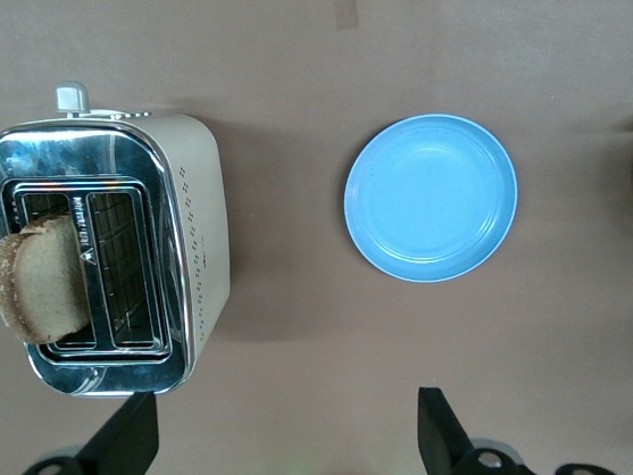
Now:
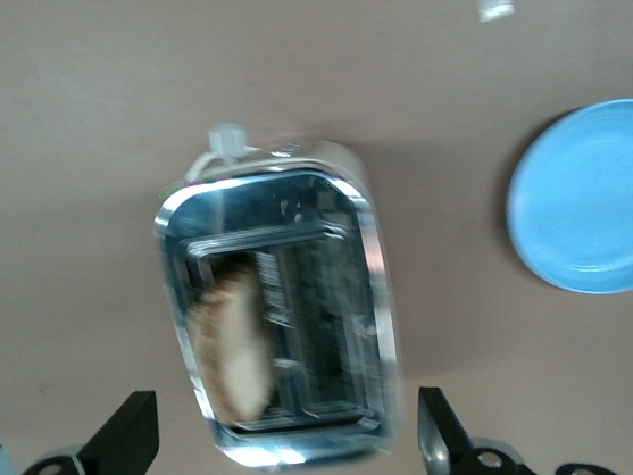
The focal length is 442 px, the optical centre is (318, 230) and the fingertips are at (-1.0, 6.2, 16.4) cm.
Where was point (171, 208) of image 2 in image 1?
out of view
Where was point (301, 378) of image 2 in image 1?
[111, 315]
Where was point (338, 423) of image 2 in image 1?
[141, 358]
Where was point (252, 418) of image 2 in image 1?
[59, 344]
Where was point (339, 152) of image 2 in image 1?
[187, 125]
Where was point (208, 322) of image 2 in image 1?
[13, 249]
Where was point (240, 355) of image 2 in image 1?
[47, 283]
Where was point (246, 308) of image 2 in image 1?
[58, 244]
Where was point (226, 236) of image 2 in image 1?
[41, 178]
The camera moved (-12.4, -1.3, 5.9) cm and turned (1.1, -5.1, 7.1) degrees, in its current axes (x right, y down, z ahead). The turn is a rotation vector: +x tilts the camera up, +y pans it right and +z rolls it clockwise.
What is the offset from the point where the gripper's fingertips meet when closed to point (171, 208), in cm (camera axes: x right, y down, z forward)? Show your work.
Match in image 1: out of view, so can't triangulate
Depth by eye ≈ 29.9 cm
Right of the camera = (x − centre x) × depth ÷ focal length = (171 − 318) × 29.9 ÷ 442 = -9.9 cm
Down from the camera = (y − centre y) × depth ÷ focal length = (208 − 230) × 29.9 ÷ 442 = -1.5 cm
Offset = (right, down, depth) − fingertips = (-9.9, -1.5, 29.9) − (-1.0, 6.2, 16.4) = (-8.9, -7.7, 13.5) cm
Would closing now pinch that exact spot? no
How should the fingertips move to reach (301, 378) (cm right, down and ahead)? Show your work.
Match in image 1: (111, 315)
Lens distortion: small
Corrected for the turn = (111, 315) rotated by (-1.1, 5.1, -7.1) degrees = (168, 342)
Parallax in x = 168 − 301 = -133 px
Pixels from centre = 168 − 318 = -150 px
Depth = (focal length × move right − pixels from centre × move ahead) ÷ parallax = (442 × (-12.4) − (-150) × 5.9) ÷ (-133) = (-5480.8 − (-885)) ÷ (-133) = -4595.8 ÷ (-133) = 34.6 cm
Right of the camera = (x − centre x) × depth ÷ focal length = (301 − 318) × 34.6 ÷ 442 = -1.3 cm
Down from the camera = (y − centre y) × depth ÷ focal length = (378 − 230) × 34.6 ÷ 442 = 11.6 cm
Offset = (right, down, depth) − fingertips = (-1.3, 11.6, 34.6) − (-1.0, 6.2, 16.4) = (-0.3, 5.4, 18.2) cm
Would closing now pinch that exact spot? no
